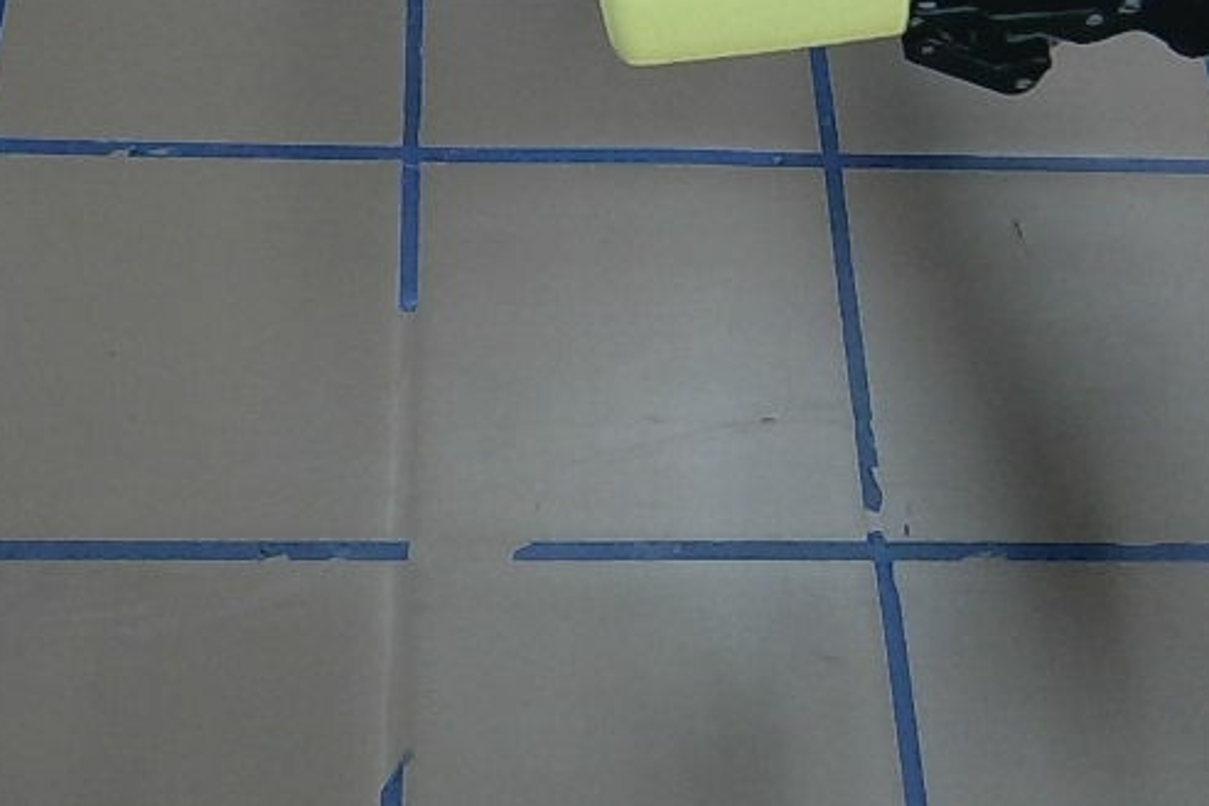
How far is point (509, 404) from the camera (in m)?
0.90
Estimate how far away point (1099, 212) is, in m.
0.97
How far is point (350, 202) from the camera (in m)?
0.95
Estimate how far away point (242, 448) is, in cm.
87.2
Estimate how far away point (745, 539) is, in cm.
86.4
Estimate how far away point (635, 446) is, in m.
0.89
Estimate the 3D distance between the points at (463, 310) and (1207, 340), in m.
0.41
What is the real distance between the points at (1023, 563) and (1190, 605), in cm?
8.5
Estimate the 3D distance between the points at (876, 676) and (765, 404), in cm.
15.3
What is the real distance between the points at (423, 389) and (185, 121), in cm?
22.0
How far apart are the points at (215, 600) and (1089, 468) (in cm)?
45.4
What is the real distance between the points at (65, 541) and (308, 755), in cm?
16.4
